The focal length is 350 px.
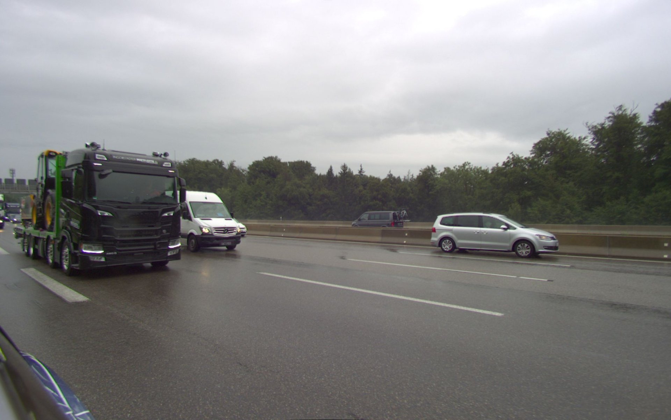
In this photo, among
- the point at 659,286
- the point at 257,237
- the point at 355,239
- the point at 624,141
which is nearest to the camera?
the point at 659,286

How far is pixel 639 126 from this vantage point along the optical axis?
6101cm

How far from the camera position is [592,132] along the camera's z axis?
65.0 m

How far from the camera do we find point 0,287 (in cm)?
739

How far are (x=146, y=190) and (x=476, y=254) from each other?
481 inches

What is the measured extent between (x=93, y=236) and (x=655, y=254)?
17.9 m

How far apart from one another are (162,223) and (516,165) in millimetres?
72127

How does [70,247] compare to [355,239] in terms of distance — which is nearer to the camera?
[70,247]

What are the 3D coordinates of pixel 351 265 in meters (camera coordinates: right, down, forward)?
(0.64, 1.67, 10.59)

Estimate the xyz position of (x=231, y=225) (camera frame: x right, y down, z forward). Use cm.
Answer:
(-437, 73, 1536)

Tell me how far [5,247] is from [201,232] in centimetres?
1181

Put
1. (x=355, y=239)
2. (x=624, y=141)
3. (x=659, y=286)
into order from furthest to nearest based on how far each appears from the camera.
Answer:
(x=624, y=141), (x=355, y=239), (x=659, y=286)

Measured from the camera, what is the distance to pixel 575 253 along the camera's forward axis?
14103mm

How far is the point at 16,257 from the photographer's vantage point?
44.3 ft

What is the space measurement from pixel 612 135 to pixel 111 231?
7727 centimetres

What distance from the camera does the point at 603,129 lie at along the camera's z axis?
63.5 meters

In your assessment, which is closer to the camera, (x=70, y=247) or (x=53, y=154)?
(x=70, y=247)

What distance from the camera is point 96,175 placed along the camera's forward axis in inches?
401

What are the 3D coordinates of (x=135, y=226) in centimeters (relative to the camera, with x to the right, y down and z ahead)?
(-505, 45, 901)

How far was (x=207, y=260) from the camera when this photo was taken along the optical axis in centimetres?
1174

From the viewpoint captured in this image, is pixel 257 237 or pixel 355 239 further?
pixel 257 237

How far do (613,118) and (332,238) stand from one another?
253 ft

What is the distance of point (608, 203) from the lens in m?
55.0
